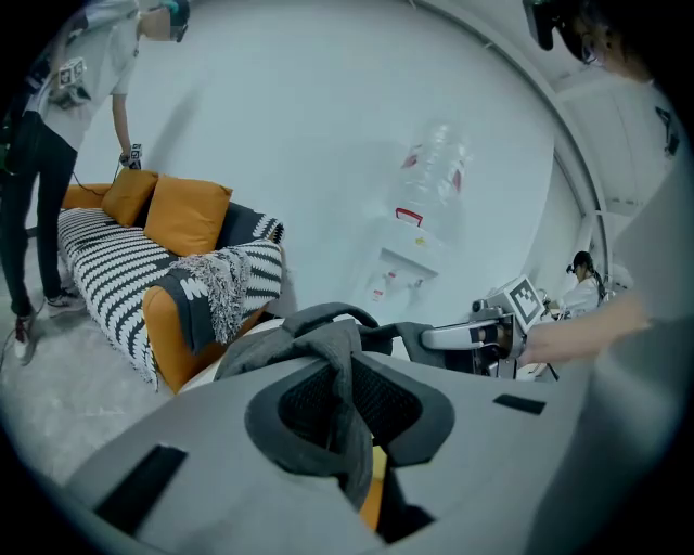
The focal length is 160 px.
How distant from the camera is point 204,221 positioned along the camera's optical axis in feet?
1.843

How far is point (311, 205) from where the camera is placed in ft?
2.587

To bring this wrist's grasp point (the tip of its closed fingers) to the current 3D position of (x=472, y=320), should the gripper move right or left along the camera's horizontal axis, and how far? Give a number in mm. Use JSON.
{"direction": "right", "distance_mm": 204}

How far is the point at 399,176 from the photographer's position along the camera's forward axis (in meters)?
0.581

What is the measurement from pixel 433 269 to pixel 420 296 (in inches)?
4.69

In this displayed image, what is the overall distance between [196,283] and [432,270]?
0.692 m

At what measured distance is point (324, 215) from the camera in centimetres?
80.4

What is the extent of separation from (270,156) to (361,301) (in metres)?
0.855

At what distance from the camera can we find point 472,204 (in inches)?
31.13

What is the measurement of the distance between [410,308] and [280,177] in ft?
2.912

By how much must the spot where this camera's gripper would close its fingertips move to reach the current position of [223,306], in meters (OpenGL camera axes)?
(-0.290, -0.018, -0.215)

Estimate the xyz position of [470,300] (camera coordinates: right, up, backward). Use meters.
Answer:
(0.872, -0.178, -0.982)

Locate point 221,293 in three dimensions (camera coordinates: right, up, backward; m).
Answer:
(-0.284, -0.041, -0.322)

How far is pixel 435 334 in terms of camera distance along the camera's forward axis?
19.8 cm

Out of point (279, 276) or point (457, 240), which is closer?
point (279, 276)

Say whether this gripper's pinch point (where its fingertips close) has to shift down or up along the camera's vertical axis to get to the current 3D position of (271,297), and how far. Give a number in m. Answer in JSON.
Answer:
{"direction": "down", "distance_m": 0.040}

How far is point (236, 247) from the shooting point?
0.483 metres

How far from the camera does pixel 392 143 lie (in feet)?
2.273

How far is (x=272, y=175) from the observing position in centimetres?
73.0

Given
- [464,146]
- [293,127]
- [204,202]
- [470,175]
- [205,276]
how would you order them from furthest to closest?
1. [470,175]
2. [293,127]
3. [204,202]
4. [464,146]
5. [205,276]

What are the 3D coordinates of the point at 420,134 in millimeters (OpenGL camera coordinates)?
(299, 565, -503)

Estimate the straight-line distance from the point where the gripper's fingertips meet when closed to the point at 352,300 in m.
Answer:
0.486

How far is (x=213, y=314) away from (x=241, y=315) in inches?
3.92

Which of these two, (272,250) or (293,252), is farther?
(293,252)

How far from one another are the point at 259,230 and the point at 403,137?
2.909ft

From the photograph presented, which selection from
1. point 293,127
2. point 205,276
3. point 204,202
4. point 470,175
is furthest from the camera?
point 470,175
